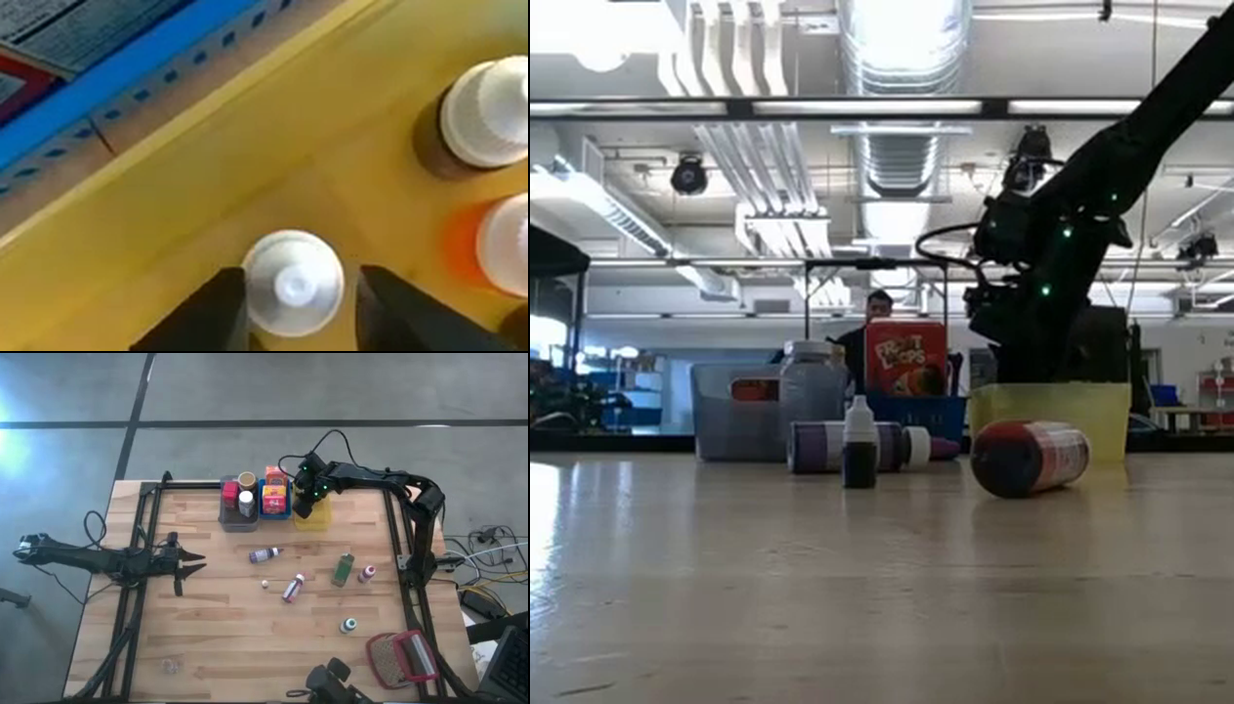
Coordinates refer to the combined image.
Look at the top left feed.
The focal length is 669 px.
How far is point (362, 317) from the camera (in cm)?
10.0
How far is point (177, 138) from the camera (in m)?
0.082
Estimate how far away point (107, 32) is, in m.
0.127
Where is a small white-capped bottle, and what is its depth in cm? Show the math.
Position in the image: (290, 279)
Edge pixels: (294, 231), (294, 337)
Apparent size = 337 − 231 = 106 px
True size ≈ 1.7 cm
Depth = focal length × true size ÷ apparent size = 669 × 1.7 ÷ 106 = 10.7 cm
